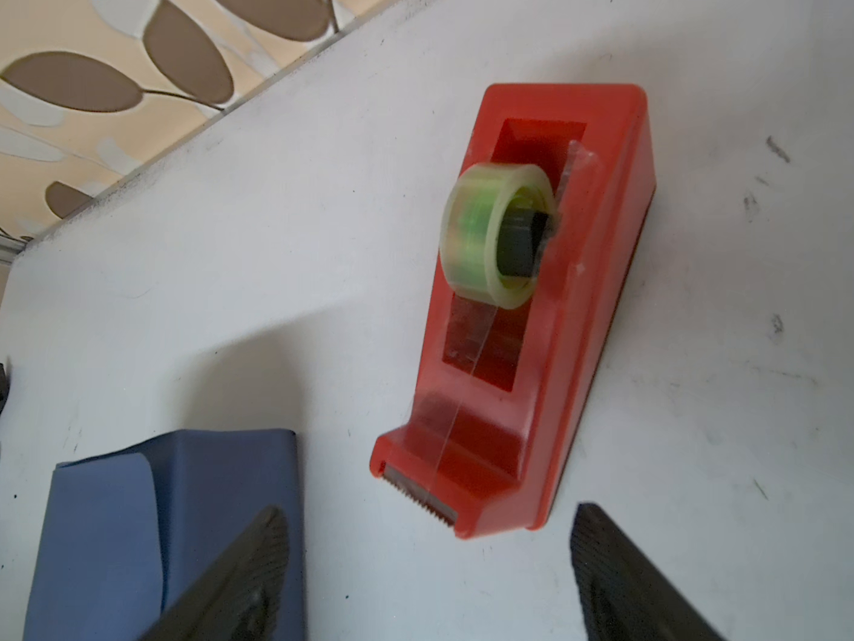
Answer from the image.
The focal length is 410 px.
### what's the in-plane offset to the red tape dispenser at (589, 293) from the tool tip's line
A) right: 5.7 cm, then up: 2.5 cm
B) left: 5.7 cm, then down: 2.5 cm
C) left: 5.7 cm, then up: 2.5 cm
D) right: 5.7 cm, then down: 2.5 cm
A)

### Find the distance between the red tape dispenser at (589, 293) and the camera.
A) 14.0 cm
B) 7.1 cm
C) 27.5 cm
A)

